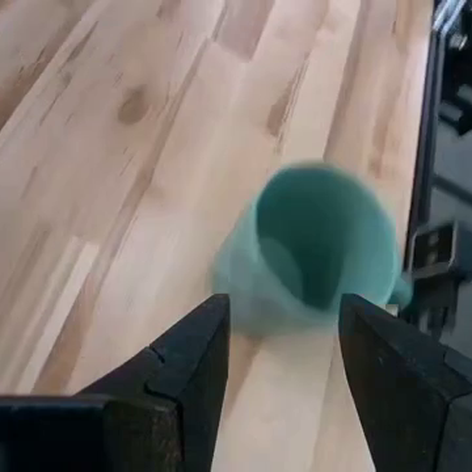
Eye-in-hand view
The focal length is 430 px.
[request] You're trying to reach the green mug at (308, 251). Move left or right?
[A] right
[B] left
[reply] A
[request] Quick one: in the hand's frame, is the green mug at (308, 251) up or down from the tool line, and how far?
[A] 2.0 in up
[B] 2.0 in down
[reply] B
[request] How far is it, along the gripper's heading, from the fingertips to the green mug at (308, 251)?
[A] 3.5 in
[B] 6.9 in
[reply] B
